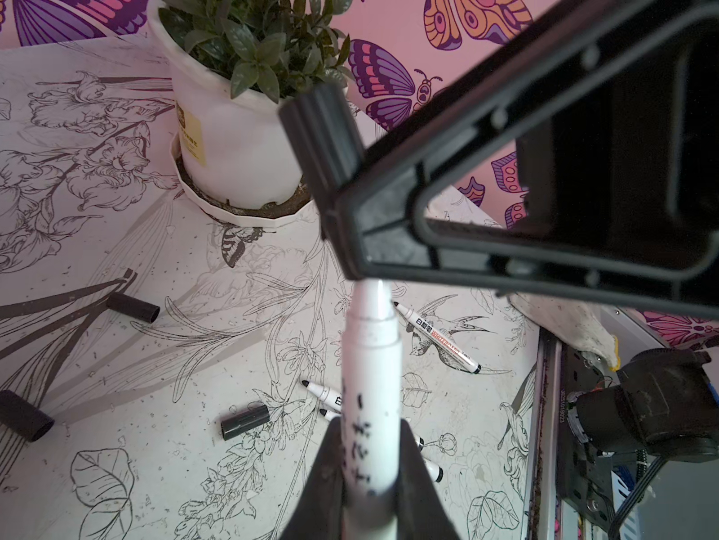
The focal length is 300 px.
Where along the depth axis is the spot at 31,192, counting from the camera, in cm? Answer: 27.0
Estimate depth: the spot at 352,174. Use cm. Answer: 5.7
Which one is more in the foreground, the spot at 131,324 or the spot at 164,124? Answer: spot at 131,324
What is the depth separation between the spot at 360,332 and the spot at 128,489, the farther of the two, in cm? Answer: 14.3
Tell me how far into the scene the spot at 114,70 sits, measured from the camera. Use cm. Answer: 37.6
